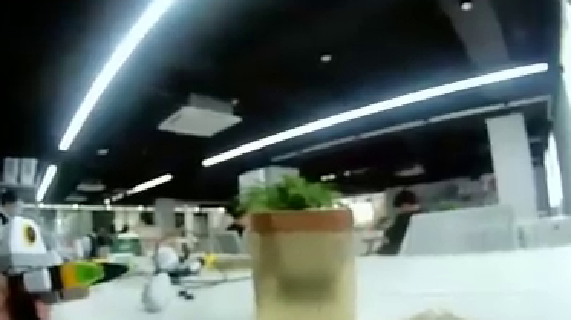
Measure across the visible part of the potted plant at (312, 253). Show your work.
True span ≈ 12.9 cm
Opposite edges: (251, 261), (354, 248)
Apparent span = √((354 - 251)² + (261 - 248)²) = 104 px
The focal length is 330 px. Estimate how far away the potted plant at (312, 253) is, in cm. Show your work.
Distance = focal length × true span / apparent span = 330 × 12.9 / 104 = 40.9 cm
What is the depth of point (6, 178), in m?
4.311
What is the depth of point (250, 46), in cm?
310.2
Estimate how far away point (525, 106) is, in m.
4.051
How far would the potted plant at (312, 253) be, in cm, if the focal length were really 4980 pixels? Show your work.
Distance = focal length × true span / apparent span = 4980 × 12.9 / 104 = 617.7 cm
